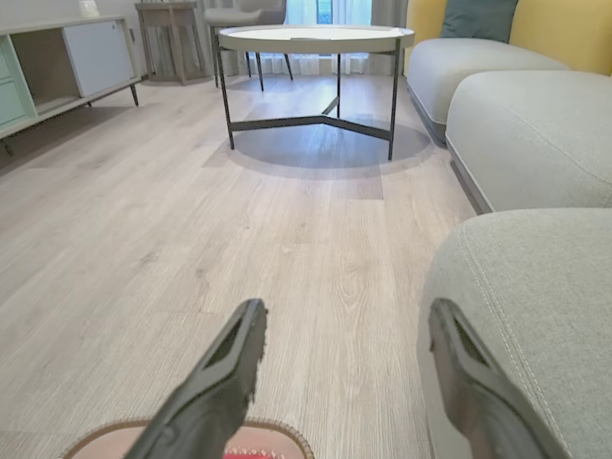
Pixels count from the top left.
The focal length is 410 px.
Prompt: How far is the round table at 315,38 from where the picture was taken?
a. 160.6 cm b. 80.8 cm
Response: a. 160.6 cm

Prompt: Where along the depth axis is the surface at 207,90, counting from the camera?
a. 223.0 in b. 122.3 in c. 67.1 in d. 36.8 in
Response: b. 122.3 in

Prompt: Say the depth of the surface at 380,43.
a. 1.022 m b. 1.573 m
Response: b. 1.573 m

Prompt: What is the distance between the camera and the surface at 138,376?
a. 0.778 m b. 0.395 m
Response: a. 0.778 m

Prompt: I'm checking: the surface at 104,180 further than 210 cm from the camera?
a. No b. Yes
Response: a. No

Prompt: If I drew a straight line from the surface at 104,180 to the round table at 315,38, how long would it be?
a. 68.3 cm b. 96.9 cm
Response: b. 96.9 cm

